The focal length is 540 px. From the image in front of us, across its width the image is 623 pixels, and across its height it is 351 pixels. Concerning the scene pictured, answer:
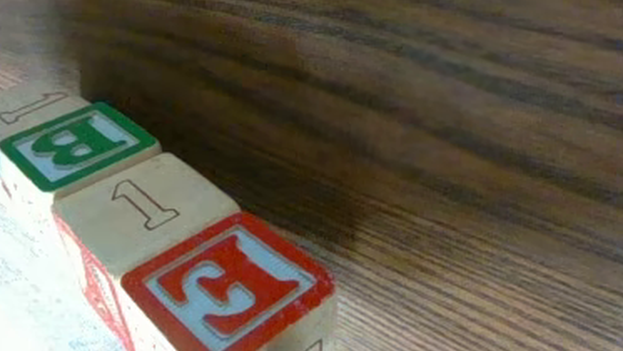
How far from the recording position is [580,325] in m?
0.095

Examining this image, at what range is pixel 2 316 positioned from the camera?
0.274 m

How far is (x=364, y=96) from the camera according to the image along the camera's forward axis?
0.362 feet

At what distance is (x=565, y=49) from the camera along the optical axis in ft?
0.285

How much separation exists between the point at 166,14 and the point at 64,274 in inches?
5.09

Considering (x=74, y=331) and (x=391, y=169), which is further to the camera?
(x=74, y=331)

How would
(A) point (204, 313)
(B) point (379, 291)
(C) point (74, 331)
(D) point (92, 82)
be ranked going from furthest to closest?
1. (C) point (74, 331)
2. (D) point (92, 82)
3. (B) point (379, 291)
4. (A) point (204, 313)

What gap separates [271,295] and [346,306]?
37 mm

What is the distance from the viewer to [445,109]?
10.1 centimetres

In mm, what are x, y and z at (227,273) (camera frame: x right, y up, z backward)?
(-15, -18, -99)

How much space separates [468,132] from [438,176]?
0.010 metres

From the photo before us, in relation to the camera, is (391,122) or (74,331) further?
(74,331)

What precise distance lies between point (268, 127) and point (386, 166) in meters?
0.032

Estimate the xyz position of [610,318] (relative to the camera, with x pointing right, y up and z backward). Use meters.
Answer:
(0.051, -0.024, -0.092)

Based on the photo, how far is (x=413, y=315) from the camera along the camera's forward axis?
11.6 cm

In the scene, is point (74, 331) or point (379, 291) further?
point (74, 331)

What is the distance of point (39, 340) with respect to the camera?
9.93 inches

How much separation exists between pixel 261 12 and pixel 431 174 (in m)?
0.052

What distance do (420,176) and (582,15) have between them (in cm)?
3.9

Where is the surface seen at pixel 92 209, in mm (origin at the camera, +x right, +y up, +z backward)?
(-46, -7, -112)

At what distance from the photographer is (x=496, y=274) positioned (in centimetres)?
10.3

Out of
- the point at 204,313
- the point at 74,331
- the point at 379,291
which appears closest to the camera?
the point at 204,313

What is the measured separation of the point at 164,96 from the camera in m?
0.148
